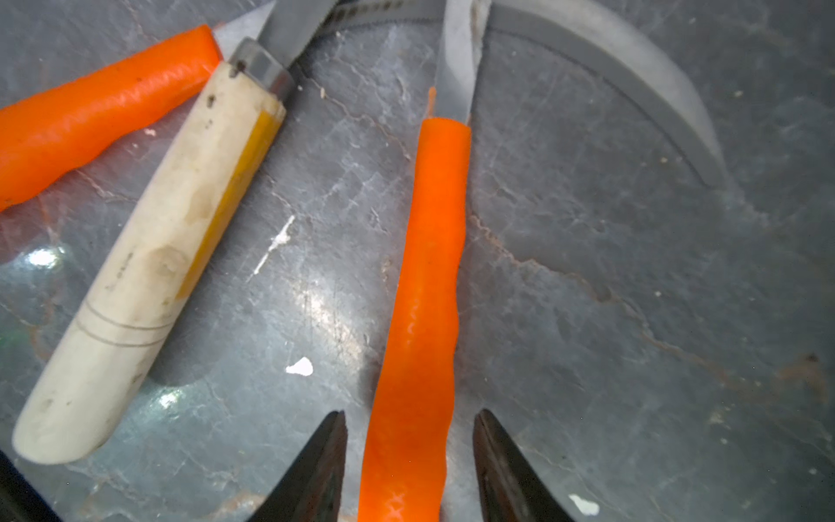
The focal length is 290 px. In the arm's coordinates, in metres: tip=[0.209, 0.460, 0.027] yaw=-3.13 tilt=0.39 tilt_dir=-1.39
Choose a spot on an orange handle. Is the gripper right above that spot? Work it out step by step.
Orange handle: at (404, 463)
Going straight down, the gripper lands at: (412, 427)
Gap right in the image ≈ -0.002 m
Gap up in the image ≈ -0.006 m
Image right, in the arm's axes = (cos(yaw), sin(yaw)) = (cos(-3.13), sin(-3.13)) = (-1.000, -0.012)
Image up, in the arm's axes = (-sin(yaw), cos(yaw)) = (0.012, -1.000)
Move = gap right · image right + gap up · image up = -0.002 · (-1.000, -0.012) + (-0.006) · (0.012, -1.000) = (0.002, 0.006) m
Goal = tip + move = (0.209, 0.460) + (0.002, 0.006) = (0.211, 0.466) m
Length of the move = √(0.002² + 0.006²) = 0.006 m
Lined up (within 0.02 m)? 0.006 < 0.02, so yes
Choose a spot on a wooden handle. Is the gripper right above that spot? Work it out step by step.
Wooden handle: at (146, 279)
Going straight down, the gripper lands at: (412, 427)
Gap right in the image ≈ -0.078 m
Gap up in the image ≈ 0.046 m
Image right, in the arm's axes = (cos(yaw), sin(yaw)) = (cos(-3.13), sin(-3.13)) = (-1.000, -0.012)
Image up, in the arm's axes = (-sin(yaw), cos(yaw)) = (0.012, -1.000)
Move = gap right · image right + gap up · image up = -0.078 · (-1.000, -0.012) + 0.046 · (0.012, -1.000) = (0.079, -0.045) m
Goal = tip + move = (0.209, 0.460) + (0.079, -0.045) = (0.288, 0.415) m
Length of the move = √(0.079² + (-0.045)²) = 0.091 m
Lined up (within 0.02 m)? 0.091 ≥ 0.02, so no
